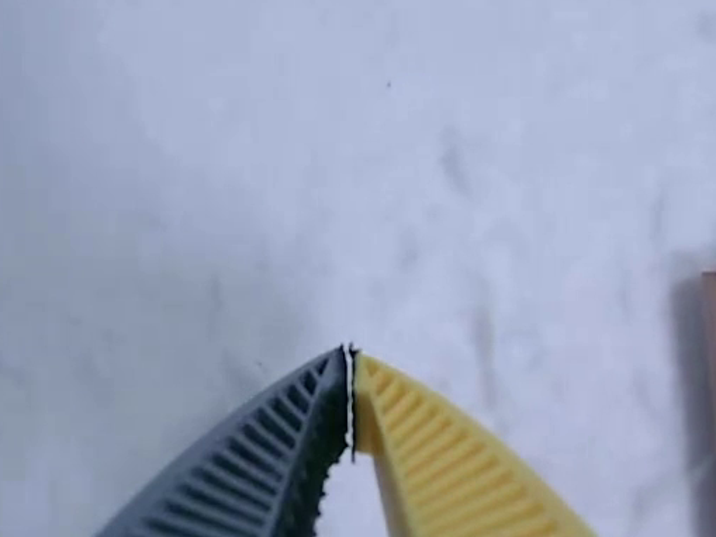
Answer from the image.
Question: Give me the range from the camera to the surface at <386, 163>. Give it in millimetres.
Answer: 152

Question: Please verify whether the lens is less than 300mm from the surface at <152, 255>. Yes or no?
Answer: Yes

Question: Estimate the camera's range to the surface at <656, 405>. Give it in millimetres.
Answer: 149

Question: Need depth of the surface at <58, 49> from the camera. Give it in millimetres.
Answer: 157

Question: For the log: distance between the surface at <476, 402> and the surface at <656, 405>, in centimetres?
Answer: 4.2

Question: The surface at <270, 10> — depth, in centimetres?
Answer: 15.4

